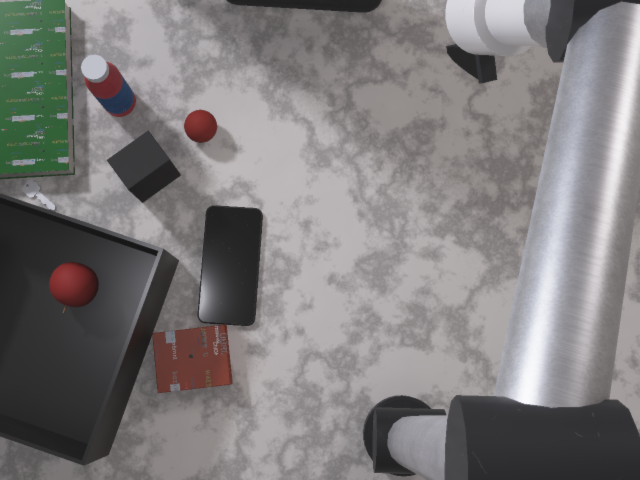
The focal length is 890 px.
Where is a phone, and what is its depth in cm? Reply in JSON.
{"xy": [230, 265], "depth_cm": 114.4}
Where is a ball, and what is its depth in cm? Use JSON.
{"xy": [200, 126], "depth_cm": 113.4}
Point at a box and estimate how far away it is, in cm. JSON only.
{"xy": [192, 358], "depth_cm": 110.6}
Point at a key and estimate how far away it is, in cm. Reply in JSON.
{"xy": [35, 192], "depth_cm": 116.1}
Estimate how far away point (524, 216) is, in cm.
116.2
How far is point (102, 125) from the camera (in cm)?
117.7
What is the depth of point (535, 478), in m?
0.399
